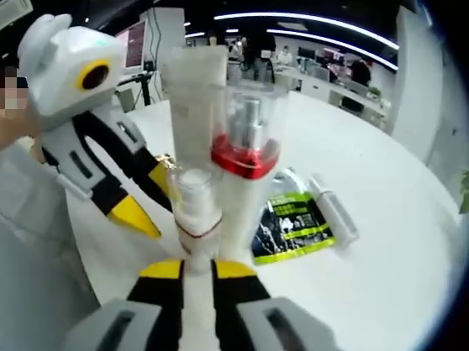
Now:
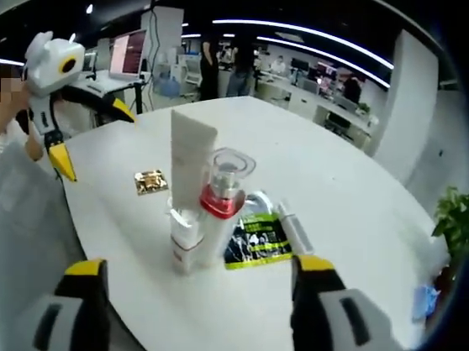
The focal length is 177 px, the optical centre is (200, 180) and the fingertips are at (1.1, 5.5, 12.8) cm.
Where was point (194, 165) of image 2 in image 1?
[201, 110]
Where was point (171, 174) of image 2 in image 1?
[173, 133]
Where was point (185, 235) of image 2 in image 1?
[192, 211]
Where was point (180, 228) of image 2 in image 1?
[185, 201]
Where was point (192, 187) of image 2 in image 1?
[200, 141]
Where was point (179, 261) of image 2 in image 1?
[189, 256]
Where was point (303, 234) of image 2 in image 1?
[345, 214]
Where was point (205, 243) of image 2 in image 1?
[225, 226]
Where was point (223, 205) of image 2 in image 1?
[247, 156]
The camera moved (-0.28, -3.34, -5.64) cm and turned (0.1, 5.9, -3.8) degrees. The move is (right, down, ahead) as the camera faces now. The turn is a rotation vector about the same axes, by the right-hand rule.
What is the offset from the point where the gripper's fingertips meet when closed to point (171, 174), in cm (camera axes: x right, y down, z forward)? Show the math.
Same point in image 1: (173, 133)
Lens distortion: small
Corrected for the turn = (173, 133) rotated by (-0.1, -5.9, 3.8) degrees = (157, 130)
Disparity in y = 130 - 174 = -44 px
Pixels from centre = 130 - 180 = -50 px
Depth = (focal length * move down - pixels from centre * move ahead) / disparity = (177 * (-3.34) - (-50) * (-5.64)) / (-44) = (-591.18 - 282) / (-44) = -873.18 / (-44) = 19.8 cm
Right of the camera = (x - centre x) * depth / focal length = (171 - 200) * 19.8 / 177 = -3.2 cm
Down from the camera = (y - centre y) * depth / focal length = (174 - 180) * 19.8 / 177 = -0.7 cm
Offset = (right, down, depth) - fingertips = (-3.2, -0.7, 19.8) - (1.1, 5.5, 12.8) = (-4.3, -6.2, 7.0) cm
If I closed now, would that point be between the fingertips? no
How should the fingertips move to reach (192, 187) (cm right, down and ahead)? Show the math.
Same point in image 1: (200, 141)
Lens distortion: small
Corrected for the turn = (200, 141) rotated by (-0.1, -5.9, 3.8) degrees = (184, 141)
Disparity in y = 141 - 187 = -46 px
Pixels from centre = 141 - 180 = -39 px
Depth = (focal length * move down - pixels from centre * move ahead) / disparity = (177 * (-3.34) - (-39) * (-5.64)) / (-46) = (-591.18 - 219.96) / (-46) = -811.14 / (-46) = 17.6 cm
Right of the camera = (x - centre x) * depth / focal length = (192 - 200) * 17.6 / 177 = -0.8 cm
Down from the camera = (y - centre y) * depth / focal length = (187 - 180) * 17.6 / 177 = 0.7 cm
Offset = (right, down, depth) - fingertips = (-0.8, 0.7, 17.6) - (1.1, 5.5, 12.8) = (-1.9, -4.8, 4.8) cm
If I closed now, would that point be between the fingertips? no
